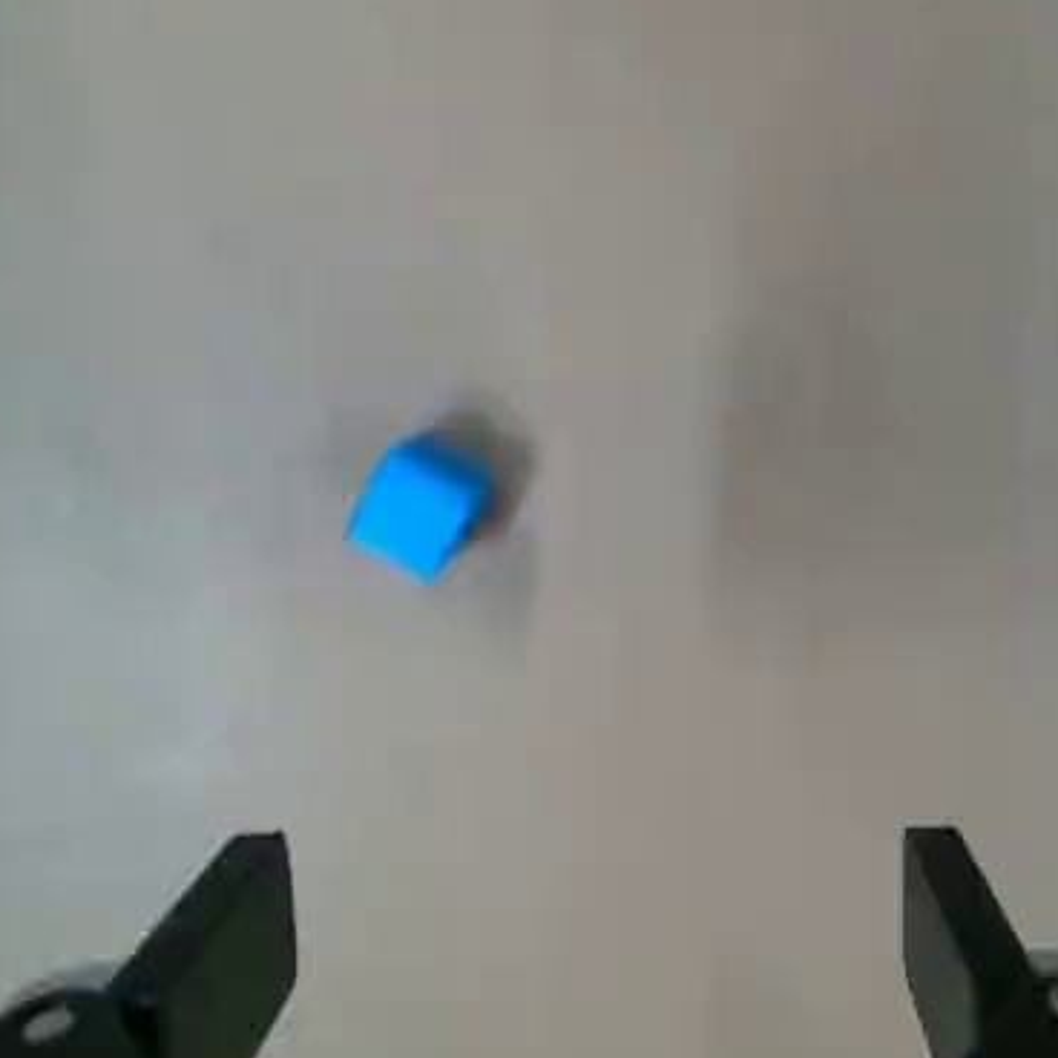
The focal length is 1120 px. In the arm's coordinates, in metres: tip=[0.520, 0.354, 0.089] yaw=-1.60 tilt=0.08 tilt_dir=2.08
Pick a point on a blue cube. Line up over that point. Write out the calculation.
Blue cube: at (424, 504)
Spot straight below the gripper: (656, 646)
Error right in the picture ≈ -0.044 m
Error up in the picture ≈ 0.035 m
Picture right, in the arm's axes = (cos(yaw), sin(yaw)) = (cos(-1.60), sin(-1.60)) = (-0.029, -1.000)
Picture up, in the arm's axes = (-sin(yaw), cos(yaw)) = (1.000, -0.029)
Move = error right * picture right + error up * picture up = -0.044 * (-0.029, -1.000) + 0.035 * (1.000, -0.029) = (0.036, 0.043) m
New position = tip + move = (0.520, 0.354) + (0.036, 0.043) = (0.556, 0.397) m
Length of the move = sqrt(0.036^2 + 0.043^2) = 0.056 m
Lined up to begin with (within 0.02 m)? 0.056 >= 0.02, so no
